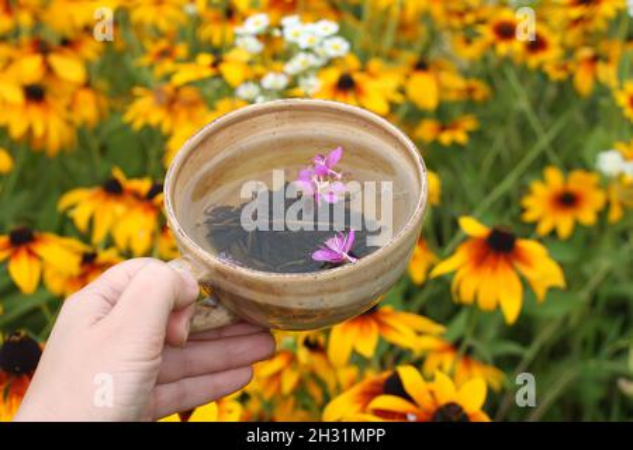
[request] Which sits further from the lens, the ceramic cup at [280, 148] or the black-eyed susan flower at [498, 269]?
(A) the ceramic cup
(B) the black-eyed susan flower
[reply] B
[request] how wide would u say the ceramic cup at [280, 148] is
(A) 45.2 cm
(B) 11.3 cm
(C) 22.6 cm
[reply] B
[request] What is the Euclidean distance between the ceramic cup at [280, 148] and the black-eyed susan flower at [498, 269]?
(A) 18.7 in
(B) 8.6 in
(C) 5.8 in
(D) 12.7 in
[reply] B
